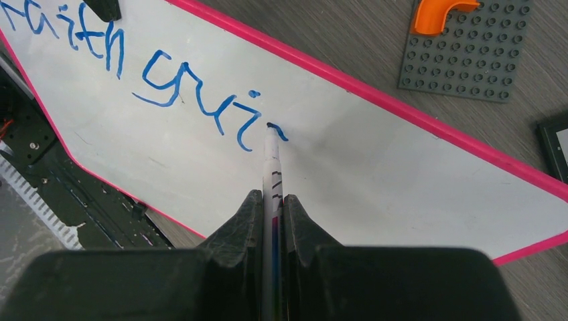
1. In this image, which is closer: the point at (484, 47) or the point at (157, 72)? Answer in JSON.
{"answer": "point at (157, 72)"}
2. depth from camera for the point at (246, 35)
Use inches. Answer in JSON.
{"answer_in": 5.8}
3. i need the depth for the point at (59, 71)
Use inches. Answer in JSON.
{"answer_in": 9.7}
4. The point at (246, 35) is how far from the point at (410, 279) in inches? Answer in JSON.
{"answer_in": 5.6}
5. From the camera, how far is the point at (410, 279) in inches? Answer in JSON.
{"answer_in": 1.2}
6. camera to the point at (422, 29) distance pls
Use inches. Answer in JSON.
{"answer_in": 13.1}
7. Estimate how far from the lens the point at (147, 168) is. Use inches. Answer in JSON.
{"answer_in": 12.2}
